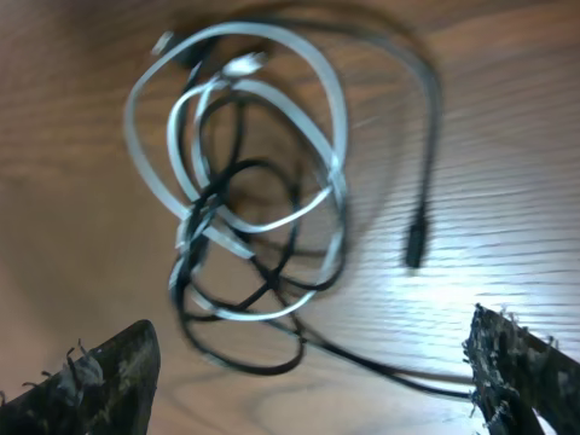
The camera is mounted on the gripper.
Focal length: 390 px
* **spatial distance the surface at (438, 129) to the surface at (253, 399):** 25 centimetres
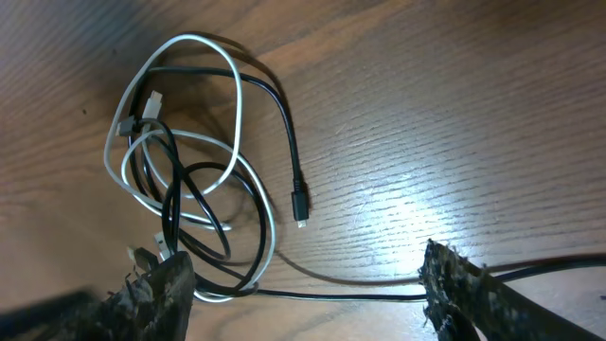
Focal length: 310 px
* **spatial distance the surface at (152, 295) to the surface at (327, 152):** 15 centimetres
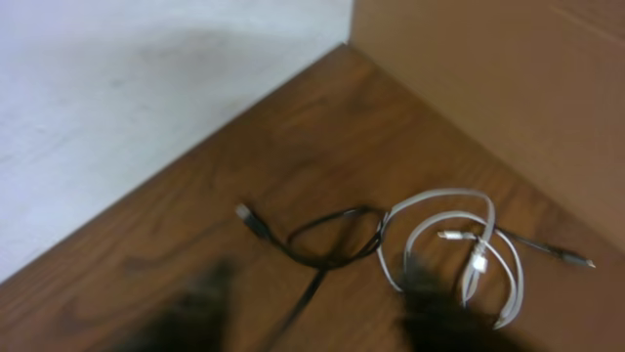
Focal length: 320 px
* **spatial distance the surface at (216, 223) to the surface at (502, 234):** 31 centimetres
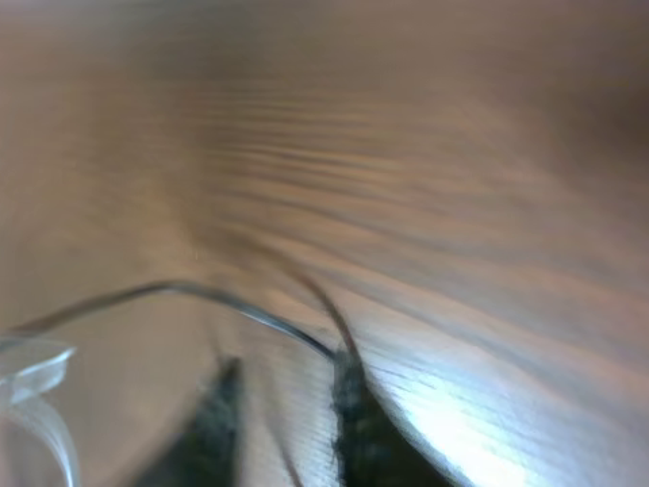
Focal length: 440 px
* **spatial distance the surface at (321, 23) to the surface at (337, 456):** 22 centimetres
